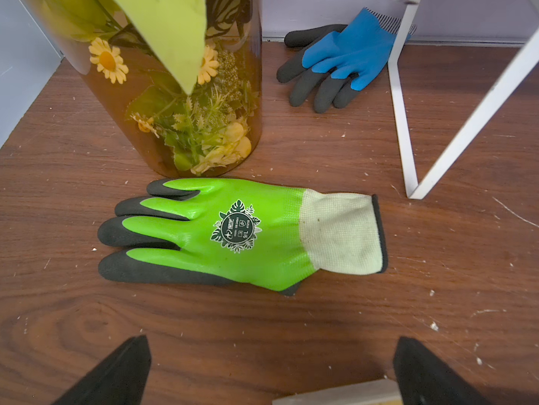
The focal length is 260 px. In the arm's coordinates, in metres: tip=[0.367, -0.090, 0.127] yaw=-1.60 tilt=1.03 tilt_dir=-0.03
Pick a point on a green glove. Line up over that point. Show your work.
Green glove: at (213, 230)
Where the gripper would land: (266, 353)
Error right in the image ≈ -0.044 m
Error up in the image ≈ 0.084 m
Image right, in the arm's axes = (cos(yaw), sin(yaw)) = (cos(-1.60), sin(-1.60)) = (-0.029, -1.000)
Image up, in the arm's axes = (-sin(yaw), cos(yaw)) = (1.000, -0.029)
Move = error right × image right + error up × image up = -0.044 × (-0.029, -1.000) + 0.084 × (1.000, -0.029) = (0.085, 0.042) m
New position = tip + move = (0.367, -0.090) + (0.085, 0.042) = (0.452, -0.048) m
Distance to move = √(0.085² + 0.042²) = 0.095 m
Already lined up (within 0.02 m)? 0.095 ≥ 0.02, so no
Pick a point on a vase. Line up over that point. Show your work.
Vase: at (193, 134)
Where the gripper would land: (266, 353)
Error right in the image ≈ -0.060 m
Error up in the image ≈ 0.146 m
Image right, in the arm's axes = (cos(yaw), sin(yaw)) = (cos(-1.60), sin(-1.60)) = (-0.029, -1.000)
Image up, in the arm's axes = (-sin(yaw), cos(yaw)) = (1.000, -0.029)
Move = error right × image right + error up × image up = -0.060 × (-0.029, -1.000) + 0.146 × (1.000, -0.029) = (0.148, 0.056) m
New position = tip + move = (0.367, -0.090) + (0.148, 0.056) = (0.515, -0.034) m
Distance to move = √(0.148² + 0.056²) = 0.158 m
Already lined up (within 0.02 m)? 0.158 ≥ 0.02, so no
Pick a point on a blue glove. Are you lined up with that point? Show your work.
Blue glove: at (345, 54)
Where the gripper would land: (266, 353)
Error right in the image ≈ 0.100 m
Error up in the image ≈ 0.296 m
Image right, in the arm's axes = (cos(yaw), sin(yaw)) = (cos(-1.60), sin(-1.60)) = (-0.029, -1.000)
Image up, in the arm's axes = (-sin(yaw), cos(yaw)) = (1.000, -0.029)
Move = error right × image right + error up × image up = 0.100 × (-0.029, -1.000) + 0.296 × (1.000, -0.029) = (0.293, -0.109) m
New position = tip + move = (0.367, -0.090) + (0.293, -0.109) = (0.660, -0.199) m
Distance to move = √(0.293² + (-0.109)²) = 0.313 m
Lined up (within 0.02 m)? 0.313 ≥ 0.02, so no
